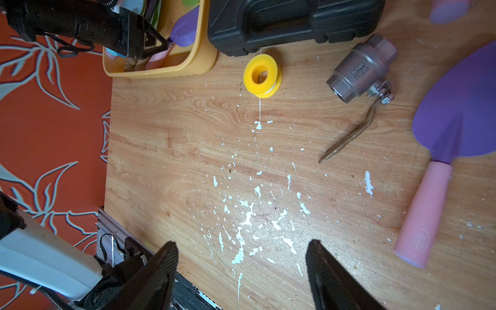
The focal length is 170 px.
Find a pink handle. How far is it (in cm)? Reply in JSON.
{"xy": [417, 234], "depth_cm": 17.6}
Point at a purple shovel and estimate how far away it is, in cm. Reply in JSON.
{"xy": [440, 124], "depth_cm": 18.9}
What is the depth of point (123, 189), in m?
0.549
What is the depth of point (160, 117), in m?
0.451
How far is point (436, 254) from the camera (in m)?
0.193
